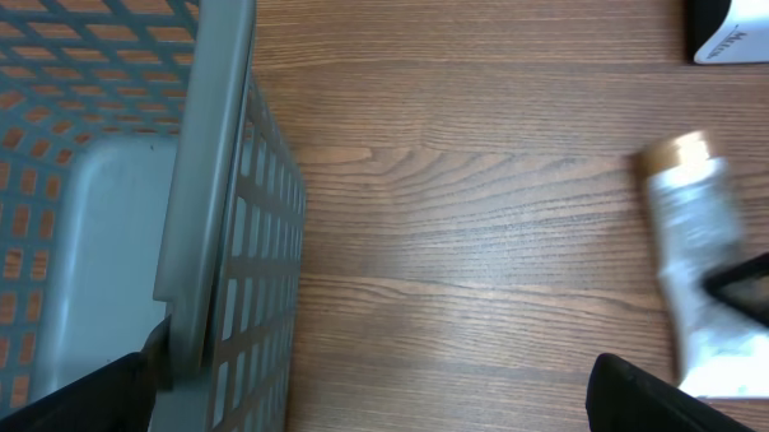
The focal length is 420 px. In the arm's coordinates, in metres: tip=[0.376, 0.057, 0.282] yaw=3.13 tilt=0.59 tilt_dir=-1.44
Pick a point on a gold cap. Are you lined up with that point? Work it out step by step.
Gold cap: pixel (685, 151)
Spot straight below the gripper: (390, 307)
Error right in the picture ≈ 0.248 m
Error up in the picture ≈ 0.133 m
Picture right, in the arm's axes = (cos(yaw), sin(yaw)) = (cos(3.13), sin(3.13)) = (-1.000, 0.012)
Picture up, in the arm's axes = (-sin(yaw), cos(yaw)) = (-0.012, -1.000)
Move = error right × picture right + error up × picture up = 0.248 × (-1.000, 0.012) + 0.133 × (-0.012, -1.000) = (-0.250, -0.130) m
Target = tip + move = (0.376, 0.057) + (-0.250, -0.130) = (0.126, -0.073) m
Length of the move = √((-0.250)² + (-0.130)²) = 0.282 m
Lined up (within 0.02 m)? 0.282 ≥ 0.02, so no
